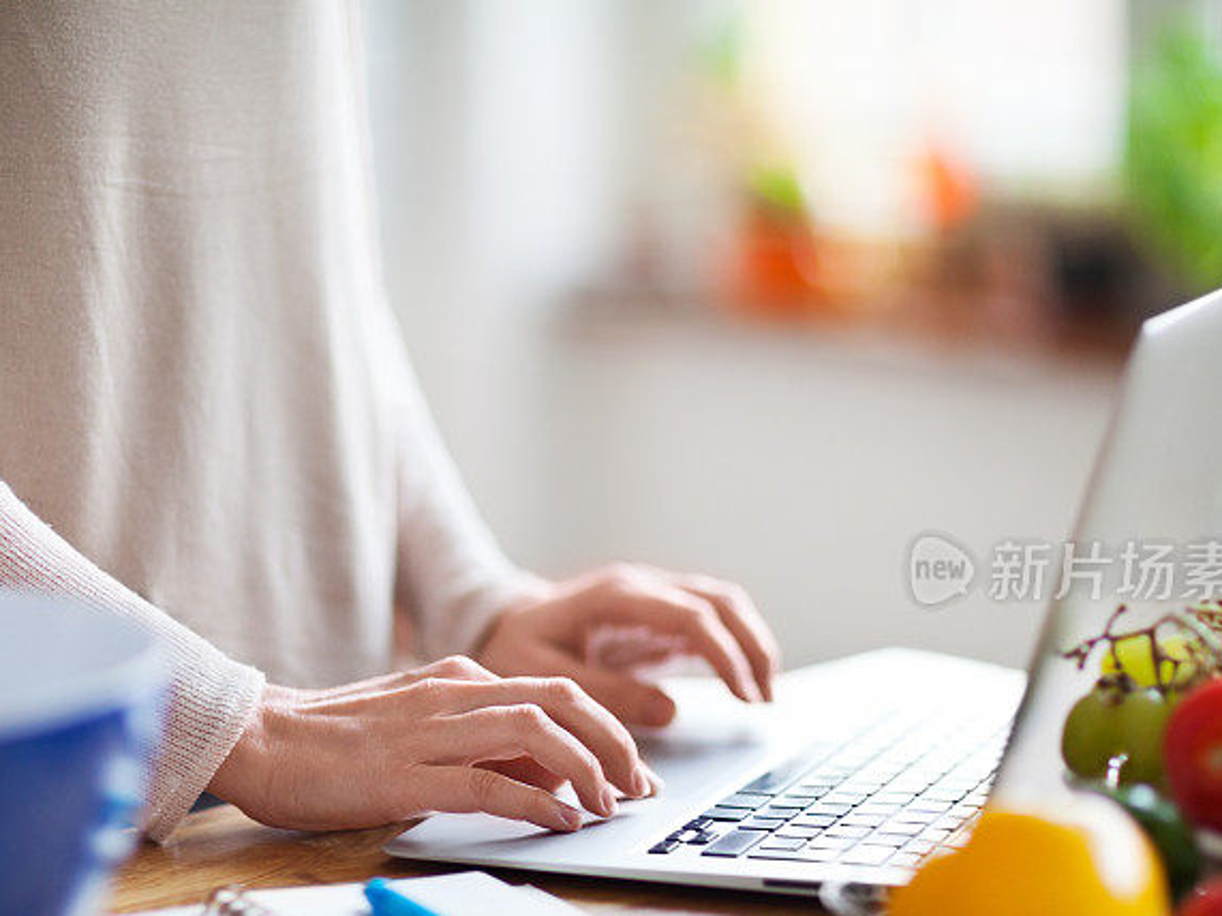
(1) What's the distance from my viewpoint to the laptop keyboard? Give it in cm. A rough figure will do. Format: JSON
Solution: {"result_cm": 111}
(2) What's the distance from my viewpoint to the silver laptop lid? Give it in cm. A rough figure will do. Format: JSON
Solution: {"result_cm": 98}
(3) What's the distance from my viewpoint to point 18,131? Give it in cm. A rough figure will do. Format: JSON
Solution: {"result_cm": 120}
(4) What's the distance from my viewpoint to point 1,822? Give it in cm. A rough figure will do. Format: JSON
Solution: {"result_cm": 77}
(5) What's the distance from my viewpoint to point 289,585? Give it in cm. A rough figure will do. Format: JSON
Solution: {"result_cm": 134}
